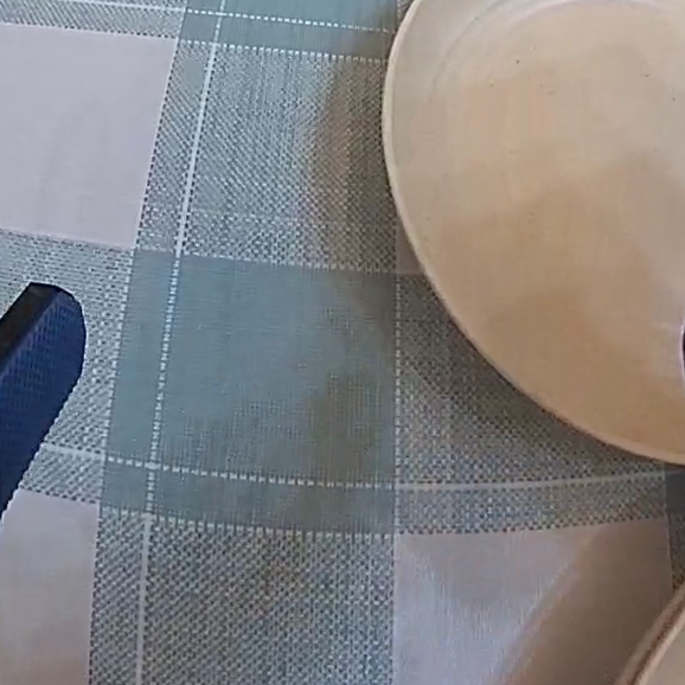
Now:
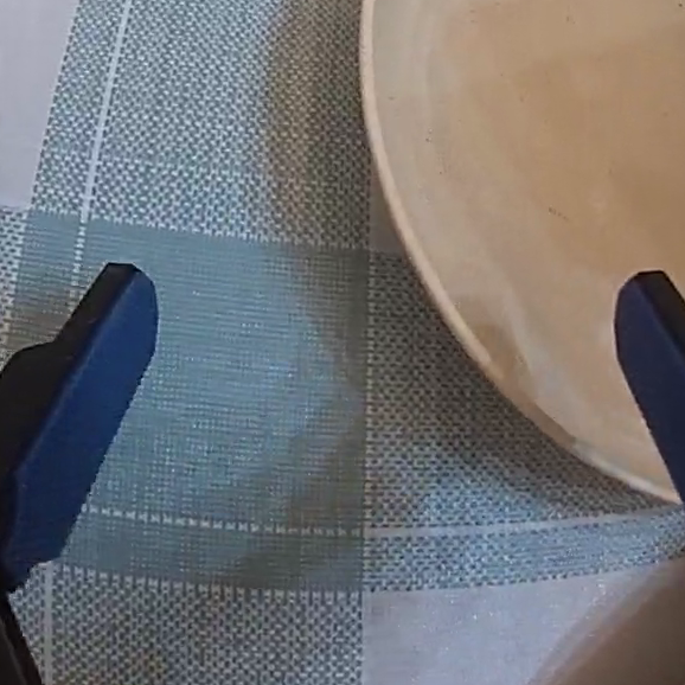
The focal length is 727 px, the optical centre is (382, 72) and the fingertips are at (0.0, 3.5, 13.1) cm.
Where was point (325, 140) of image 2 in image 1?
[359, 193]
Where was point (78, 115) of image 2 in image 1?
[171, 178]
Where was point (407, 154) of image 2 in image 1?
[422, 202]
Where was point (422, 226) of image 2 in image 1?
[436, 255]
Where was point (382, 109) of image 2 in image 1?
[401, 169]
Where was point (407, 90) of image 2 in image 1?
[422, 155]
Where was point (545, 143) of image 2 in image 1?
[539, 191]
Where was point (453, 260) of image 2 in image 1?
[463, 280]
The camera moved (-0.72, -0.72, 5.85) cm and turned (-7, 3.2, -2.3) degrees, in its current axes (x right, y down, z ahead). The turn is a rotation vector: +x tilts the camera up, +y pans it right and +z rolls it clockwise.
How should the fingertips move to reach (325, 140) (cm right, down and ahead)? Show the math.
In image 1: (359, 193)
Lens distortion: small
Without the rotation = (359, 193) rotated by (7, -3.2, 2.3) degrees = (316, 102)
Shift in y = 102 − 140 = -38 px
Pixels from centre = 102 − 72 = 30 px
Depth = (focal length × move down − pixels from centre × move ahead) / shift = (727 × (-0.72) − 30 × 5.85) / (-38) = (-523.44 − 175.5) / (-38) = -698.94 / (-38) = 18.4 cm
Right of the camera = (x − centre x) × depth / focal length = (325 − 382) × 18.4 / 727 = -1.4 cm
Down from the camera = (y − centre y) × depth / focal length = (140 − 72) × 18.4 / 727 = 1.7 cm
Offset = (right, down, depth) − fingertips = (-1.4, 1.7, 18.4) − (0.0, 3.5, 13.1) = (-1.4, -1.8, 5.3) cm
Is that point where the fingertips would close? no
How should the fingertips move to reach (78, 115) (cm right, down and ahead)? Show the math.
In image 1: (171, 178)
Lens distortion: too large to triangulate
Depth ≈ 17.4 cm
Right of the camera ≈ -7.8 cm
Down from the camera ≈ 1.1 cm
Offset = (right, down, depth) − fingertips = (-7.8, 1.1, 17.4) − (0.0, 3.5, 13.1) = (-7.8, -2.4, 4.3) cm
Is that point where the fingertips would close? no
